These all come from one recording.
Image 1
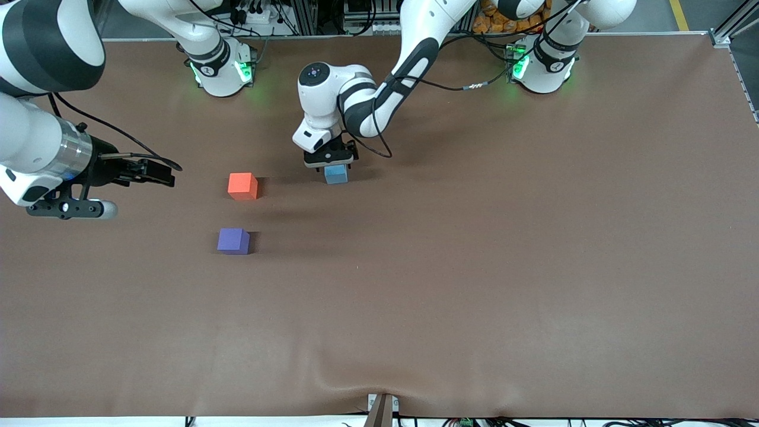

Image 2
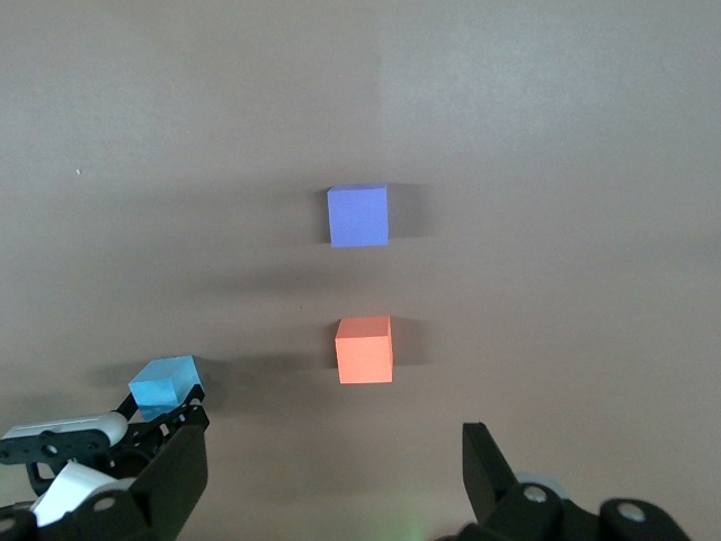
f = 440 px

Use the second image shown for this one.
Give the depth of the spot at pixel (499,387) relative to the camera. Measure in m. 0.575 meters.
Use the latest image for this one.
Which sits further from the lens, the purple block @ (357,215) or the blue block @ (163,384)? The blue block.
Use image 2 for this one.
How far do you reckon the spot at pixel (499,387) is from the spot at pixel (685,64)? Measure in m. 0.415 meters.
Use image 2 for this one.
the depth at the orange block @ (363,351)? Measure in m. 0.507 meters.
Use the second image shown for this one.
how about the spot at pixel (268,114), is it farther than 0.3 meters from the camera Yes.
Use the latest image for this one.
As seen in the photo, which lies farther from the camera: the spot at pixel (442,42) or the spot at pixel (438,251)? The spot at pixel (438,251).
